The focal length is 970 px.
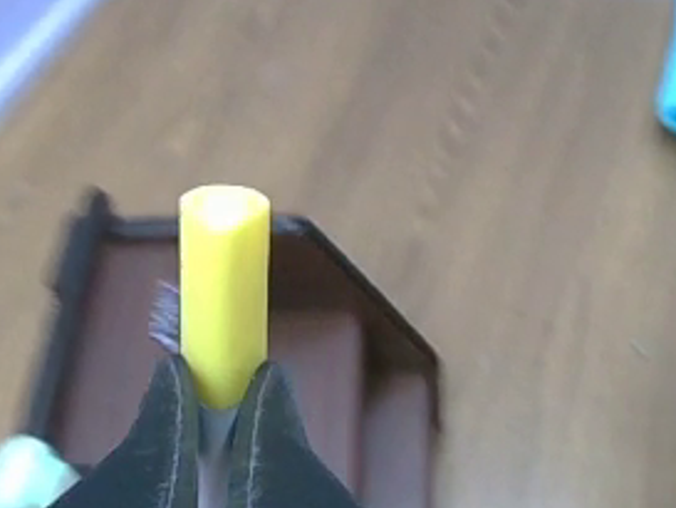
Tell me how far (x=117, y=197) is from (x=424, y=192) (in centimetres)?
17.8

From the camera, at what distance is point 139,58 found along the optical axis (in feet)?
2.139

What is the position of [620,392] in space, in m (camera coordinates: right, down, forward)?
(0.124, 0.061, 0.435)

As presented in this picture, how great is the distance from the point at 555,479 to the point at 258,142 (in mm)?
270

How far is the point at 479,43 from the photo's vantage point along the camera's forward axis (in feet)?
2.011

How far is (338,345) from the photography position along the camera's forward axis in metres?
0.360

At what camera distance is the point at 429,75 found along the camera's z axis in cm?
59.9

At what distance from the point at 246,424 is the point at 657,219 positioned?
0.422 m

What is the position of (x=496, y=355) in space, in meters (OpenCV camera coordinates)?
(0.073, 0.047, 0.455)

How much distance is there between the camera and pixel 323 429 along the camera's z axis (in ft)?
1.107

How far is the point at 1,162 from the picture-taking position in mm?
597

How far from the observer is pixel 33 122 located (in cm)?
62.1

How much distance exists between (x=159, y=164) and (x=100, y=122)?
0.065 metres

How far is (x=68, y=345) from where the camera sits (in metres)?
0.308

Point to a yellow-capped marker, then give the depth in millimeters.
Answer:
(224, 281), 130 millimeters

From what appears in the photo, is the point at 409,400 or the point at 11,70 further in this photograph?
the point at 11,70

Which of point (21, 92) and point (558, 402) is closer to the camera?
point (558, 402)

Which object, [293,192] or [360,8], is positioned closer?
[293,192]
